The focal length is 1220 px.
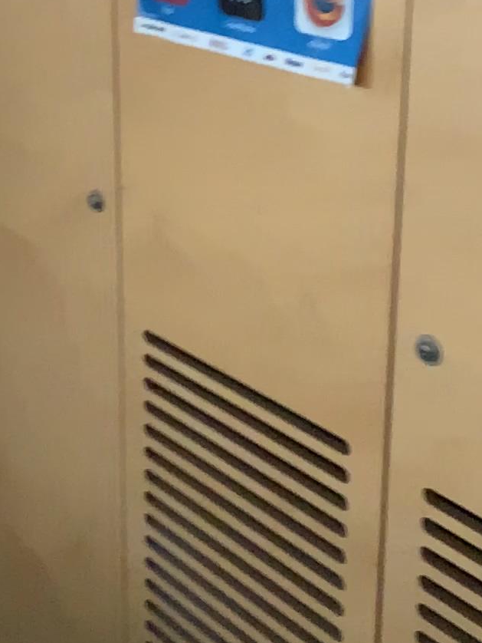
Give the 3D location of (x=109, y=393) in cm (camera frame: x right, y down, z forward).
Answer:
(-19, 10, 186)

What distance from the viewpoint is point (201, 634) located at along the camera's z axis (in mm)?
1847

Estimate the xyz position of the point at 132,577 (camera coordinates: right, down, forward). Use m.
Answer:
(-0.16, 0.39, 1.96)

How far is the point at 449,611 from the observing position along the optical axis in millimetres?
1405

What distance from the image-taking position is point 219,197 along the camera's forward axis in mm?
1529

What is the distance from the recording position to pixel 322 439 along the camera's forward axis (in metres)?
1.50

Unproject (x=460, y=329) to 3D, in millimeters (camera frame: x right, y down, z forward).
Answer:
(227, 9, 1266)

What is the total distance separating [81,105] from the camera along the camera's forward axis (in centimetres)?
171

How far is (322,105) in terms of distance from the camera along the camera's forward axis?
1338 millimetres

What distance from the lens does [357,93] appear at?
1.29 metres

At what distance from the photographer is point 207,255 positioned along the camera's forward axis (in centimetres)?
158

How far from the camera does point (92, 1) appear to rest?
1617mm

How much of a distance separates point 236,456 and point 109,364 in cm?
29
